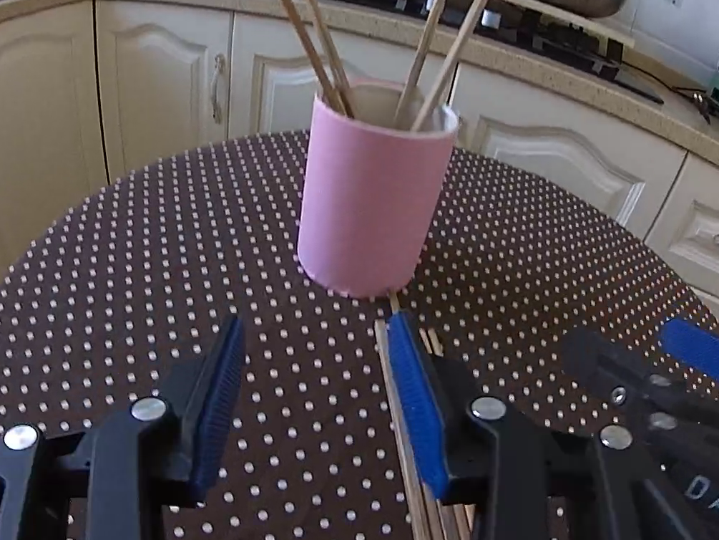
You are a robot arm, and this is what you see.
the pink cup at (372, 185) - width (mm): 77
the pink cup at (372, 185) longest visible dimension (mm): 133
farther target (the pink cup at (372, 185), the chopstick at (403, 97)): chopstick
